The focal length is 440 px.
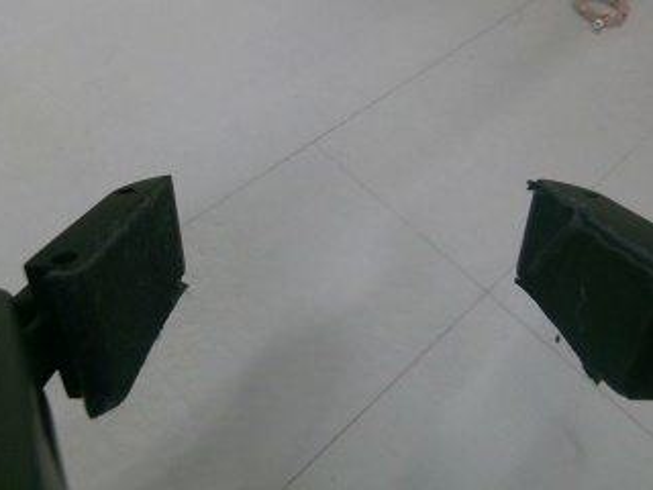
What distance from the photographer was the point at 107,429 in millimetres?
128

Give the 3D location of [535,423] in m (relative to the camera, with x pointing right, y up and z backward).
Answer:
(0.062, -0.053, -0.131)

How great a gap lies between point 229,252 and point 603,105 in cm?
18.0

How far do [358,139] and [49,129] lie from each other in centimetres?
13.4

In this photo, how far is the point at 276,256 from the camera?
0.525 ft

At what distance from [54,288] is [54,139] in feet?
0.49

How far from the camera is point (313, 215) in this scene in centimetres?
17.0

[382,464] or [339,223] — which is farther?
[339,223]

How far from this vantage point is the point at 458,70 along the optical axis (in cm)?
21.4

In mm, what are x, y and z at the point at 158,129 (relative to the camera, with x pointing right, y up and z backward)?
(-73, 50, -191)

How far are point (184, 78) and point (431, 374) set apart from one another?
170mm

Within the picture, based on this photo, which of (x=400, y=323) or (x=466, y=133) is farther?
(x=466, y=133)

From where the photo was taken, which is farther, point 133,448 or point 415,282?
point 415,282

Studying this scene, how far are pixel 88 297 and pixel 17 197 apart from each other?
0.445 ft

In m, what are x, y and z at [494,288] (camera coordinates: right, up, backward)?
(0.058, -0.015, -0.154)

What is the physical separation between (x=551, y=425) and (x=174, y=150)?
170 millimetres

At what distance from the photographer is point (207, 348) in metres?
0.14

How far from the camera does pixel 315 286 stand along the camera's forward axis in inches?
6.06

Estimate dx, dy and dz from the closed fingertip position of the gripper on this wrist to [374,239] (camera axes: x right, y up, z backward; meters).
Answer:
(0.014, -0.003, -0.057)

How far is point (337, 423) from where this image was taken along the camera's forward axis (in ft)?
0.43

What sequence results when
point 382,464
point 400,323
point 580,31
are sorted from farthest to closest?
point 580,31, point 400,323, point 382,464

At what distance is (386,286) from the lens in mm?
154

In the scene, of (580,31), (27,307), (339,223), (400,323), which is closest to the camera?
(27,307)

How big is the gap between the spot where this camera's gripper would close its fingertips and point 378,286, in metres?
0.05

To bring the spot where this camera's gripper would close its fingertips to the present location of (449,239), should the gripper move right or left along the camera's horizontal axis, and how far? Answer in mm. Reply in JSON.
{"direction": "right", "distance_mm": 42}

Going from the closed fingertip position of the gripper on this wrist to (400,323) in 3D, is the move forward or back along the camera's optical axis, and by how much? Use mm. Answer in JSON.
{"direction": "forward", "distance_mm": 40}

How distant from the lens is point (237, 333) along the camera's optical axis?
0.14 meters
